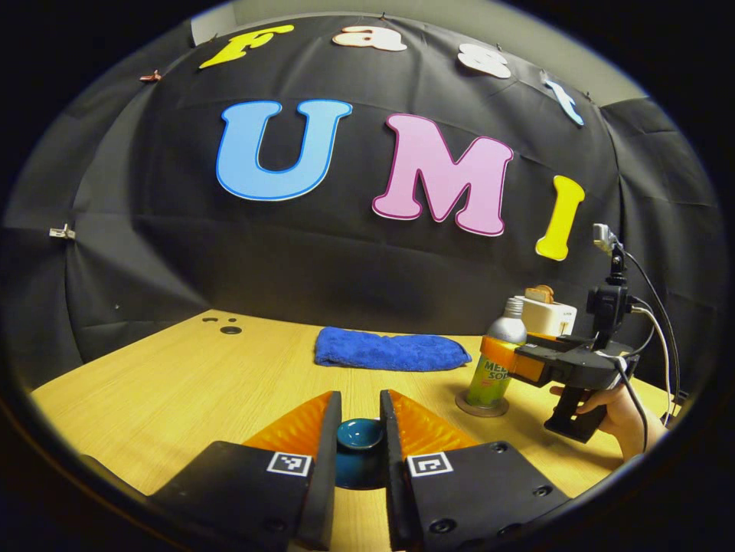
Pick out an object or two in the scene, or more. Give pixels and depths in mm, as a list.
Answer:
- coaster (484,412): 298 mm
- blue towel (390,349): 511 mm
- dark teal teacup lid (360,436): 96 mm
- bottle (494,363): 305 mm
- wooden table (178,382): 257 mm

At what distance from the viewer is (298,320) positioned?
2.120ft

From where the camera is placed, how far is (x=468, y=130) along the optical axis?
0.530 m

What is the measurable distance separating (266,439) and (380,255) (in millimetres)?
550

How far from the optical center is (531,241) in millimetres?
623

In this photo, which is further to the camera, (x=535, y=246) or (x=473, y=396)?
(x=535, y=246)

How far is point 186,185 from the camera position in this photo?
467 millimetres

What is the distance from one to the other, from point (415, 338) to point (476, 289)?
0.787ft

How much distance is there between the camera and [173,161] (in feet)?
1.428

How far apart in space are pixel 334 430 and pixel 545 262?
0.823 meters

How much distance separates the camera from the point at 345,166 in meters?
0.529

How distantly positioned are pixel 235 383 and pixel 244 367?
0.206 ft

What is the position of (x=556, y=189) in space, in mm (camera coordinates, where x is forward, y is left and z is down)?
(588, -632, -329)

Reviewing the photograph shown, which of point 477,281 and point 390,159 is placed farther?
point 477,281

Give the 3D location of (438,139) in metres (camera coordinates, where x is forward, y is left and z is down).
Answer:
(0.526, -0.186, -0.403)

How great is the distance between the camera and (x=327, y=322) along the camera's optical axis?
651mm

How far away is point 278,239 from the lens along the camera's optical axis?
1.854ft
